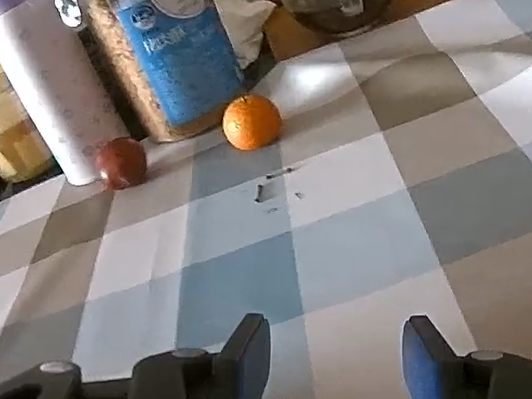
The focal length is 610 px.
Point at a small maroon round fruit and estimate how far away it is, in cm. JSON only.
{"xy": [121, 163], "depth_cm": 39.9}
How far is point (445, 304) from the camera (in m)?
0.237
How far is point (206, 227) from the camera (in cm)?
34.1
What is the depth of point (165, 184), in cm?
40.1
